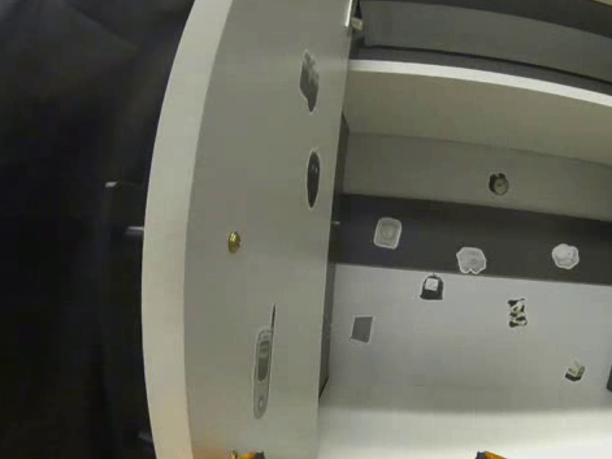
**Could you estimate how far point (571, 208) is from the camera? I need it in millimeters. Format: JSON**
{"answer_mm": 587}

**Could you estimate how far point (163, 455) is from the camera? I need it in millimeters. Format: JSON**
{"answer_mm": 112}

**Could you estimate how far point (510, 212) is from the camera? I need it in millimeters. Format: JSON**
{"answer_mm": 610}

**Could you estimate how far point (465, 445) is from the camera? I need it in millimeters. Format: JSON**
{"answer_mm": 374}

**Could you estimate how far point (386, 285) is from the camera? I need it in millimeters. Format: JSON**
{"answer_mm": 646}

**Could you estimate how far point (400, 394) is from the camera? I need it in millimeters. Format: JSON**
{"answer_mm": 548}

